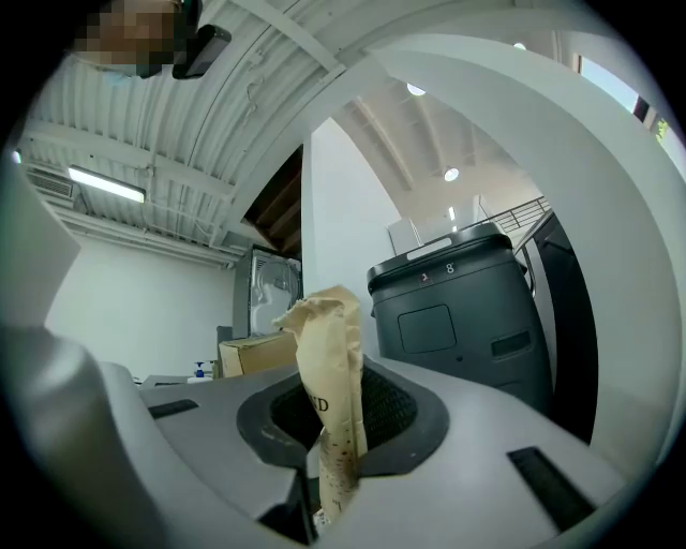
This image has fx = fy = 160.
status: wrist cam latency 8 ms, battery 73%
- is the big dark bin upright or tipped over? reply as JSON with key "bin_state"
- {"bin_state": "upright"}
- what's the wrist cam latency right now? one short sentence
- The wrist cam latency is 8 ms.
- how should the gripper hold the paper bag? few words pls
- gently, without tearing it
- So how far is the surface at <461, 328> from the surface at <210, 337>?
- Straight line: 3389 millimeters.
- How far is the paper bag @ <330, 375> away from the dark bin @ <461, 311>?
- They're about 449 millimeters apart.
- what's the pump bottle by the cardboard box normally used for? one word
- dispensing
